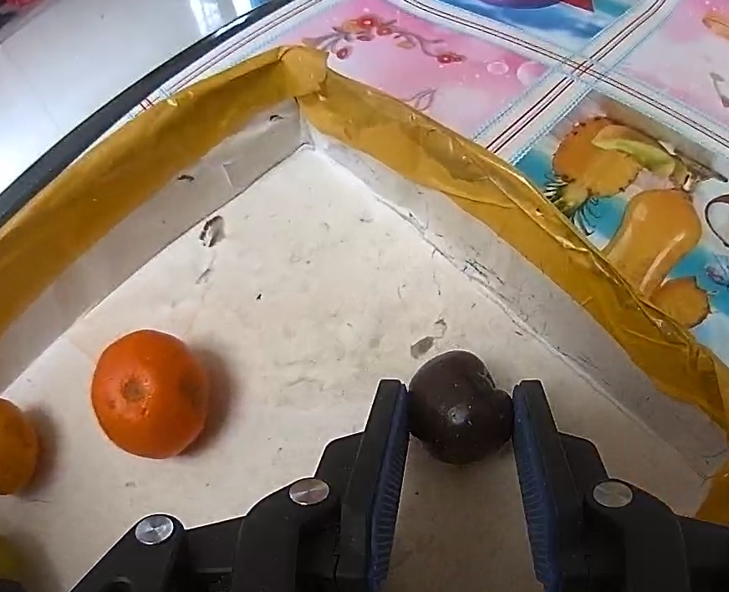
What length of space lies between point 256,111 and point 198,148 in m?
0.023

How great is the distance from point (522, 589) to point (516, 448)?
3.8cm

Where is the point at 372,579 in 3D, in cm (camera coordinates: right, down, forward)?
(0.0, 4.1, 6.6)

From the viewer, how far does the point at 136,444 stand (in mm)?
128

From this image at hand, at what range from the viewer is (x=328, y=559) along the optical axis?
0.071 meters

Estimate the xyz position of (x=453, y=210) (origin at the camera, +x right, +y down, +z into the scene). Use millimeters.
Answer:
(24, -24, 140)

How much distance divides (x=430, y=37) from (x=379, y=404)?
0.645ft

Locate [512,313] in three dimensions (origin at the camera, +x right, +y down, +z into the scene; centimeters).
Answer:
(4.2, 0.5, 14.2)

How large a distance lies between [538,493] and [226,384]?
0.331ft

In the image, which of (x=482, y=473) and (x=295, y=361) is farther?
(x=295, y=361)

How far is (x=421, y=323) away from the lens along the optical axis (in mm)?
148

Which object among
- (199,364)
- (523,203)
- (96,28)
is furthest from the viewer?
(96,28)

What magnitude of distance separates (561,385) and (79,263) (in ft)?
0.520

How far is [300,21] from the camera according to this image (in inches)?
9.62

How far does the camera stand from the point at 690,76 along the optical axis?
194 mm

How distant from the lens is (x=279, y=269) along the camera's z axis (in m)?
0.165

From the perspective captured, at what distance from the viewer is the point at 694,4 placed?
22.1 cm

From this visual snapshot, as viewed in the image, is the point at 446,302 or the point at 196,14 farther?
the point at 196,14

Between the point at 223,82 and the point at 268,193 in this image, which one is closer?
the point at 223,82

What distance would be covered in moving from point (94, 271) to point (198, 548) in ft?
0.403

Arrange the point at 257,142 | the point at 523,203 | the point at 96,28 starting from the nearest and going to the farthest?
1. the point at 523,203
2. the point at 257,142
3. the point at 96,28

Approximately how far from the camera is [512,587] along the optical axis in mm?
109

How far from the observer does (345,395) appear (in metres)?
0.143
